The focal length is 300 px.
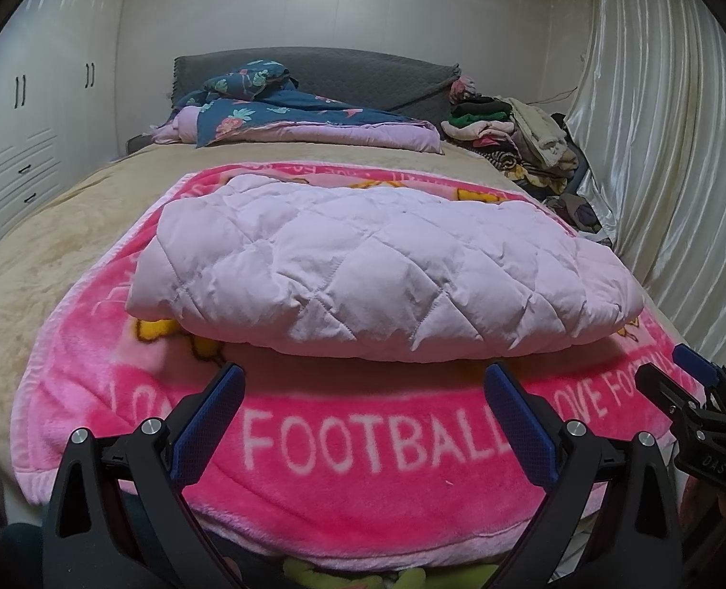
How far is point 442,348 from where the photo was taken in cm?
23.6

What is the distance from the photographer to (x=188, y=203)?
235 millimetres

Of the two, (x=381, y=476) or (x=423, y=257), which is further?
(x=423, y=257)

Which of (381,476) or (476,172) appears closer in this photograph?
(381,476)

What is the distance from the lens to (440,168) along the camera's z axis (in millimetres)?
1052

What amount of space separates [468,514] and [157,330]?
328 mm

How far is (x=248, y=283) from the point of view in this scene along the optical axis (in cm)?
19.6

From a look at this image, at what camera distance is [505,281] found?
0.800ft

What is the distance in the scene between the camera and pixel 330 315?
0.212 m

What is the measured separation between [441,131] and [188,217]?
220.2 centimetres

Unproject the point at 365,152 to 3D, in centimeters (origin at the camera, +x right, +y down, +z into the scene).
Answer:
(1.1, -59.4, 112.8)

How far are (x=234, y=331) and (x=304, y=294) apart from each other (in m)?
0.058

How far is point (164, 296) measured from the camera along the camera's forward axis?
183 mm

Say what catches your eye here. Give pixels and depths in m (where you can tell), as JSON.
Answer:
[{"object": "beige bedspread", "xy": [61, 230]}, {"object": "hot-pink fleece blanket", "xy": [363, 464], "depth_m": 0.198}]

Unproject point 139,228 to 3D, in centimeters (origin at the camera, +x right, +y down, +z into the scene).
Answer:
(-42.6, -12.3, 43.2)

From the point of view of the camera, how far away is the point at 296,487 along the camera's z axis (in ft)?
0.573

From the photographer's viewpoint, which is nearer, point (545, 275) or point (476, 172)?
point (545, 275)

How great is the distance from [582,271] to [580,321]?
94 mm
